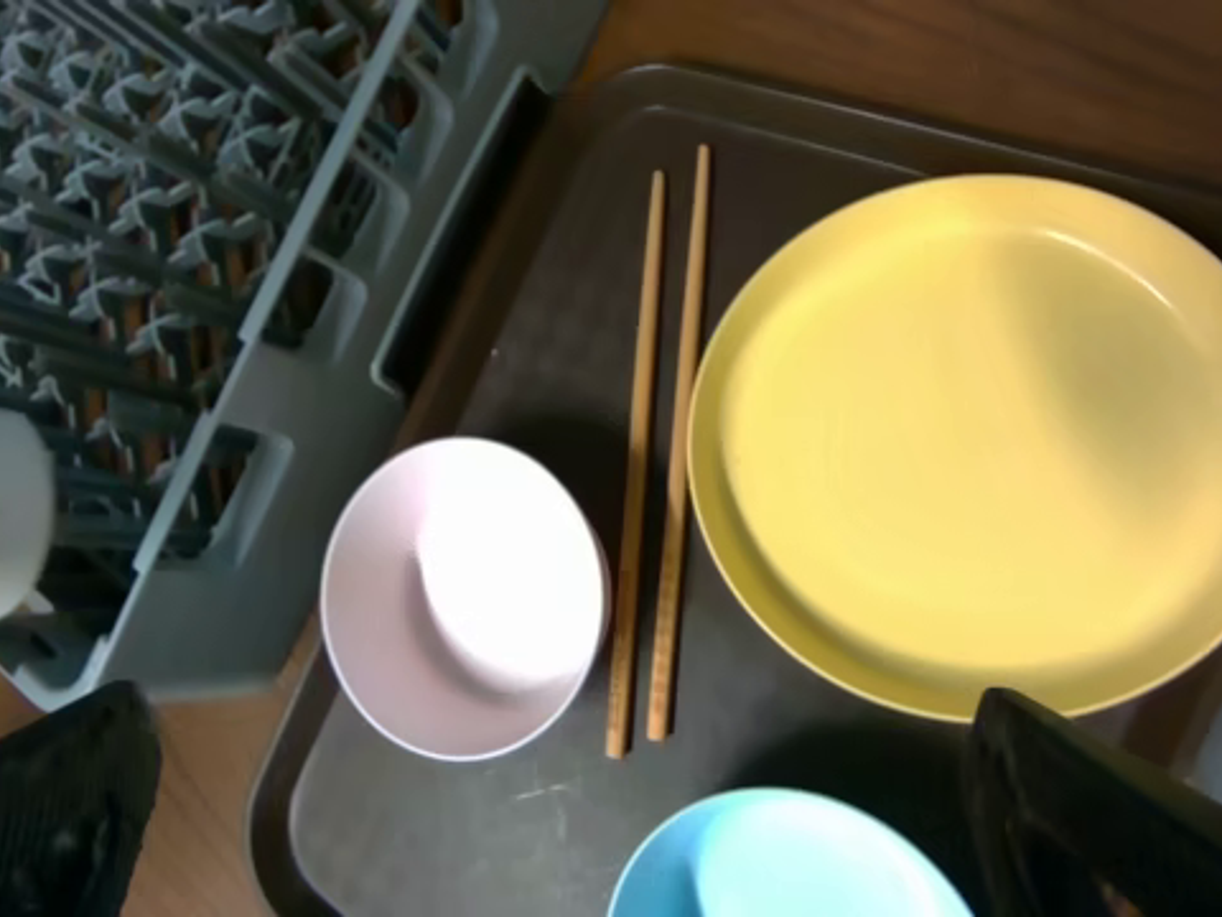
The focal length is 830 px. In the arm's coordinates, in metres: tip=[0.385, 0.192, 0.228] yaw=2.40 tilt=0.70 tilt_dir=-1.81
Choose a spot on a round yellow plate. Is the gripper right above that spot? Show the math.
Round yellow plate: at (1001, 444)
Where the gripper would land: (780, 649)
Error right in the picture ≈ 0.077 m
Error up in the picture ≈ 0.071 m
Picture right, in the arm's axes = (cos(yaw), sin(yaw)) = (cos(2.40), sin(2.40)) = (-0.737, 0.675)
Picture up, in the arm's axes = (-sin(yaw), cos(yaw)) = (-0.675, -0.737)
Move = error right · picture right + error up · picture up = 0.077 · (-0.737, 0.675) + 0.071 · (-0.675, -0.737) = (-0.105, 0.000) m
New position = tip + move = (0.385, 0.192) + (-0.105, 0.000) = (0.280, 0.192) m
Distance to move = √((-0.105)² + 0.000²) = 0.105 m
Lined up (within 0.02 m)? 0.105 ≥ 0.02, so no
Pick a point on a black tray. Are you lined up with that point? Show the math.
Black tray: at (395, 831)
Where the gripper would land: (780, 649)
Error right in the picture ≈ -0.167 m
Error up in the picture ≈ -0.084 m
Picture right, in the arm's axes = (cos(yaw), sin(yaw)) = (cos(2.40), sin(2.40)) = (-0.737, 0.675)
Picture up, in the arm's axes = (-sin(yaw), cos(yaw)) = (-0.675, -0.737)
Move = error right · picture right + error up · picture up = -0.167 · (-0.737, 0.675) + (-0.084) · (-0.675, -0.737) = (0.180, -0.051) m
New position = tip + move = (0.385, 0.192) + (0.180, -0.051) = (0.565, 0.141) m
Distance to move = √(0.180² + (-0.051)²) = 0.187 m
Lined up (within 0.02 m)? 0.187 ≥ 0.02, so no
